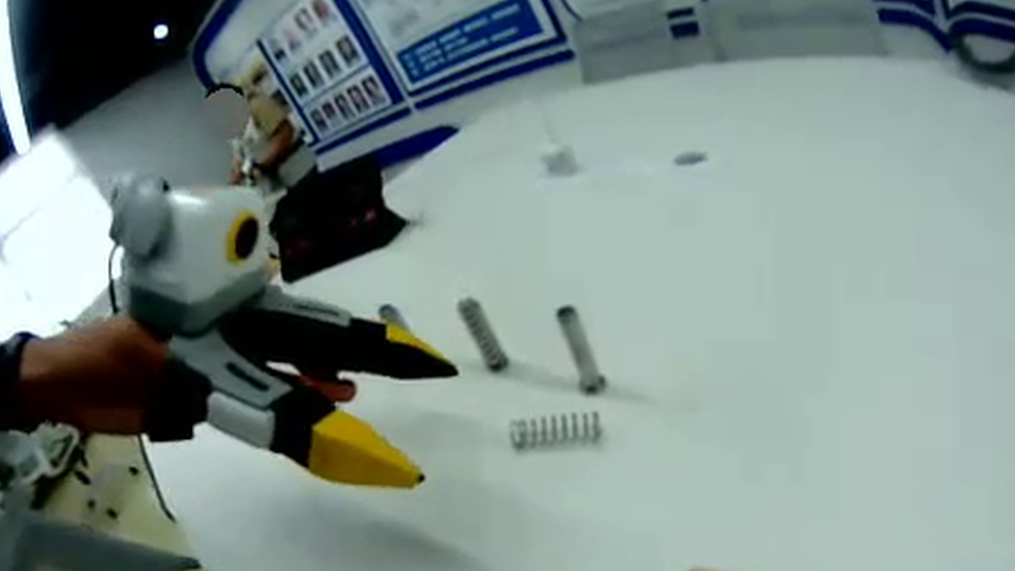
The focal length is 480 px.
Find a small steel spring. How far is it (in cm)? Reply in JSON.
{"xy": [567, 429], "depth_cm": 26.1}
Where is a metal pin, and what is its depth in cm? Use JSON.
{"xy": [567, 316], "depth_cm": 25.7}
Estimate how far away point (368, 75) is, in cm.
273.5
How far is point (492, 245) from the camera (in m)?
0.50
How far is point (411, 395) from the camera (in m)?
0.36
